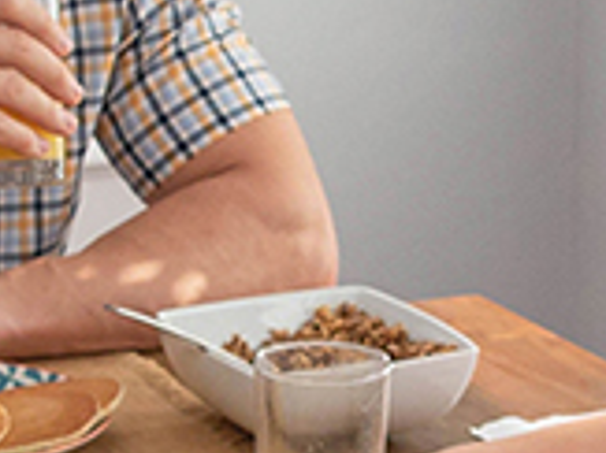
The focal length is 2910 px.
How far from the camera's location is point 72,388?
1.68 meters

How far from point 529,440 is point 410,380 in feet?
0.44

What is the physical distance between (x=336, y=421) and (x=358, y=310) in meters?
0.58

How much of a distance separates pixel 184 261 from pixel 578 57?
5.29 ft

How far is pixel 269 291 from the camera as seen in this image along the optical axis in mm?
2065

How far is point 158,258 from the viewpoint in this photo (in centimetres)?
201

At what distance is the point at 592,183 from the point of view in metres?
3.58

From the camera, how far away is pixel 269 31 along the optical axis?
10.9 feet

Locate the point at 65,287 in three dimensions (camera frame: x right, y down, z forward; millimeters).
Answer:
(-155, 40, 1906)

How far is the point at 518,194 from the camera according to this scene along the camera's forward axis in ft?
11.8

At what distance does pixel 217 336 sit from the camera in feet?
5.92

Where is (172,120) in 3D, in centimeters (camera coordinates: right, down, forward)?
(-10, -8, 219)

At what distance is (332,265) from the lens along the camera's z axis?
7.00 feet

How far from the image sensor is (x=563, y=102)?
357 centimetres

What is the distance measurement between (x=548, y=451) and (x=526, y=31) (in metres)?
1.99

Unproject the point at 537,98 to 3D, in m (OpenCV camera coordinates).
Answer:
(0.29, -0.16, 3.55)
